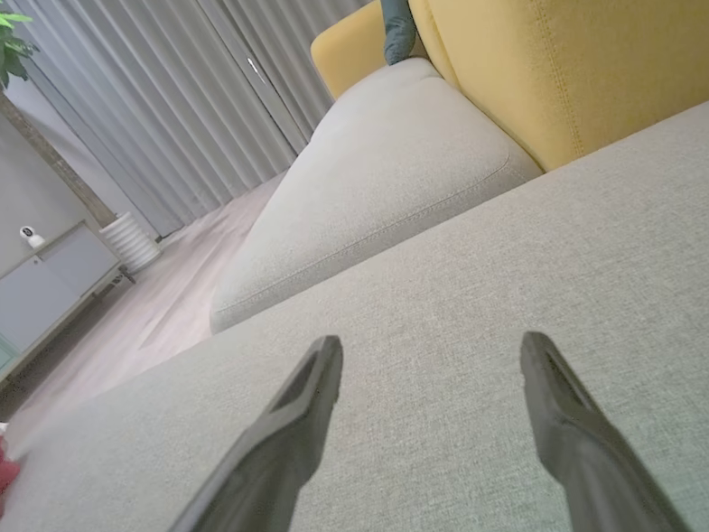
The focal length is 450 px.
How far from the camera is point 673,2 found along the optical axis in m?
0.41

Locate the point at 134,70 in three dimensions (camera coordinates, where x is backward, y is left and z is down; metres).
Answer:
(-3.754, 1.632, -1.453)

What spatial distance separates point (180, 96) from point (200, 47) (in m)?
0.40

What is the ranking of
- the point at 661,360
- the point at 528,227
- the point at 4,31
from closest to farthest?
the point at 661,360
the point at 528,227
the point at 4,31

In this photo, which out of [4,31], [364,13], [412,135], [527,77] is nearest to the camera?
[527,77]

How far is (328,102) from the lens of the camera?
147.62 inches

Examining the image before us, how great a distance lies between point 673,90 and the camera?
0.45 meters

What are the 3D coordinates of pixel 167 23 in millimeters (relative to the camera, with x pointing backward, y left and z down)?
(-3595, 1326, -1741)

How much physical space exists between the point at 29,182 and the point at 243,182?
1.44 meters

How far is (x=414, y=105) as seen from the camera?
1.10m

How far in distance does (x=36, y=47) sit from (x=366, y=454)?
14.887 feet

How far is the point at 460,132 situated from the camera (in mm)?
741

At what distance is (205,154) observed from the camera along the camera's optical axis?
13.091 feet

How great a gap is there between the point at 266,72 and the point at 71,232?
1.79 m

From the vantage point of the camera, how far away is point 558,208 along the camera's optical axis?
319 mm

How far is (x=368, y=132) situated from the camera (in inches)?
41.92

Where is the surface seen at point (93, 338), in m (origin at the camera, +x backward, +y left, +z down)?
(-2.578, 1.388, 0.396)

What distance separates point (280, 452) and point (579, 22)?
0.52 metres

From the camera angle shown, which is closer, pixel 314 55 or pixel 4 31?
pixel 314 55

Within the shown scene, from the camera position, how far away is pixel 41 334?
8.273 ft

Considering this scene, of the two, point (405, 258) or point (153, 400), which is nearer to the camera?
point (405, 258)

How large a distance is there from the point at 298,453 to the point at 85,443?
44.7cm

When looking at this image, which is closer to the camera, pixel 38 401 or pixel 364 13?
pixel 38 401
